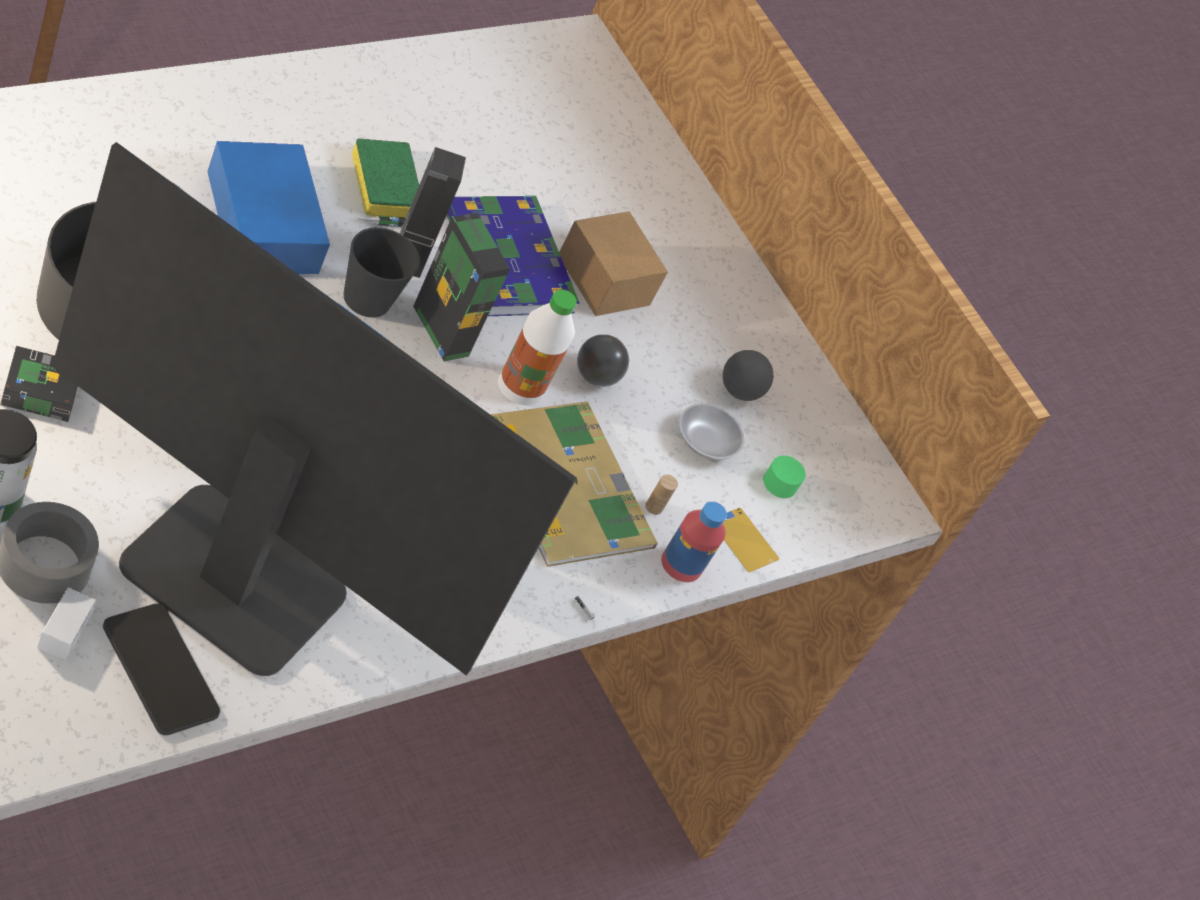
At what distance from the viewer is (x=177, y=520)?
2.72 meters

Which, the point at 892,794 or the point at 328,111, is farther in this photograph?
the point at 892,794

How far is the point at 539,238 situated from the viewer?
10.449 ft

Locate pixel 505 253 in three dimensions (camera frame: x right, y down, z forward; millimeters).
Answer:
(-123, -255, 3146)

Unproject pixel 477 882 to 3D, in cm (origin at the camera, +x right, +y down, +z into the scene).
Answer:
(-18.3, 64.5, 360.9)

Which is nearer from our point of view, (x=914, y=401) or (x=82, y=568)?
(x=82, y=568)

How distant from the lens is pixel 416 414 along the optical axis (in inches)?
94.15

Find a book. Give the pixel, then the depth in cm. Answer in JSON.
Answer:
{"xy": [597, 490], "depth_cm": 296.3}

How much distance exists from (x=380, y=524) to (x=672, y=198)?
994 mm

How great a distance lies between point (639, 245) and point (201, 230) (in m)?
0.89

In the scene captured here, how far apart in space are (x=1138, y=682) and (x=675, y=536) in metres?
1.69

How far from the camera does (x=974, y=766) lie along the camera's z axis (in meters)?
4.07

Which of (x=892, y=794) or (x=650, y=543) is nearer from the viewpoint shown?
(x=650, y=543)

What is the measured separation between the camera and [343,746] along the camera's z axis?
3.67 m

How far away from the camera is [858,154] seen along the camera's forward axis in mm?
3141

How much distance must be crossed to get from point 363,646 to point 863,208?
2.991 ft

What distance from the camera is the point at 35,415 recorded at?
275.8 centimetres

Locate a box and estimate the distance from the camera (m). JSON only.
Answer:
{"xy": [433, 202], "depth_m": 2.992}

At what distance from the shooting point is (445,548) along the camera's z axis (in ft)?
8.15
